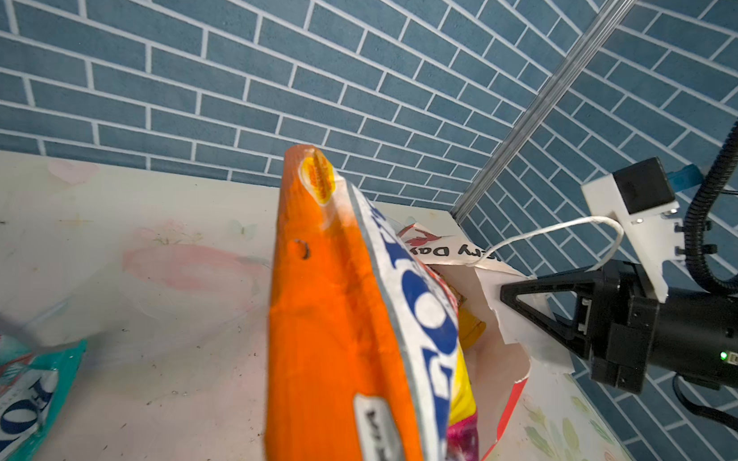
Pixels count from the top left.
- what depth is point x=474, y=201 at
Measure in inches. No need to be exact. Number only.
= 35
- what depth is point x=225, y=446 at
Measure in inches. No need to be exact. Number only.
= 11
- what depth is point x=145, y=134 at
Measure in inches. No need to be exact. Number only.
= 18
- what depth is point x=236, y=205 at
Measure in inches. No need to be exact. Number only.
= 20
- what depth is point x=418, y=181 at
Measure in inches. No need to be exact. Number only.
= 30
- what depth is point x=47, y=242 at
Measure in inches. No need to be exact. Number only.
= 13
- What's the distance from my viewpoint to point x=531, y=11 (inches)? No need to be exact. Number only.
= 23
